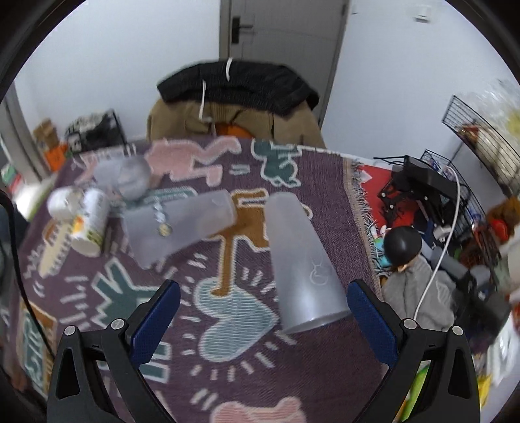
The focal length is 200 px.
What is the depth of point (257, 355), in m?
0.207
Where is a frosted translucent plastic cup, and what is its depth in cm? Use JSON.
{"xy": [301, 263], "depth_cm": 21.3}
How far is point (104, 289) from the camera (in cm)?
23.0
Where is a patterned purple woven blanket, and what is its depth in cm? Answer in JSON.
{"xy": [227, 374], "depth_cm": 19.0}
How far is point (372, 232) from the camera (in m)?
0.313
